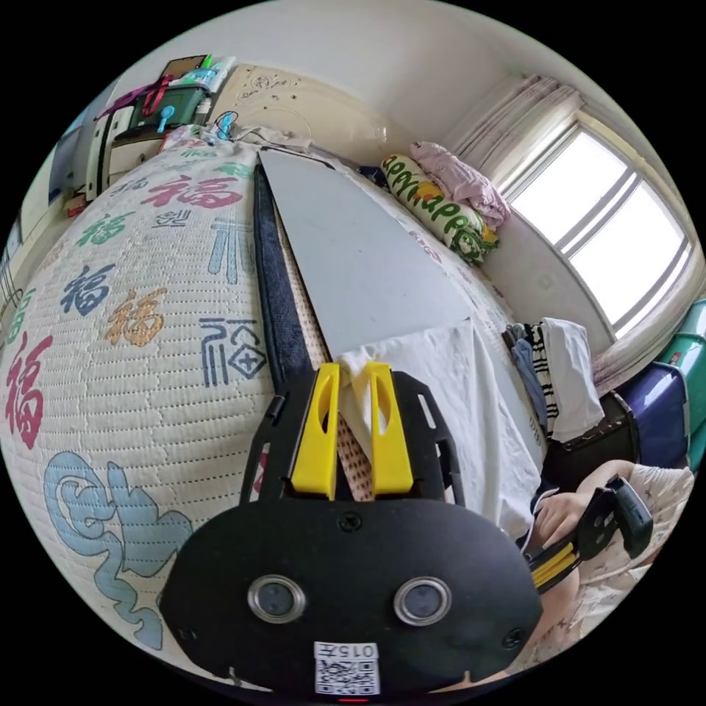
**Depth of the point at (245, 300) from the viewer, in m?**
0.283 m.

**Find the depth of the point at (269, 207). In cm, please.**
44.4 cm.

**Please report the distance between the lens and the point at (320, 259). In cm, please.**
39.9 cm.

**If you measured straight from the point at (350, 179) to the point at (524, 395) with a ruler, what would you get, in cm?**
185.2 cm.

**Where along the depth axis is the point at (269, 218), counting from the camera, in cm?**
41.4 cm.

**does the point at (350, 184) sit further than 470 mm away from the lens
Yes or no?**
Yes.

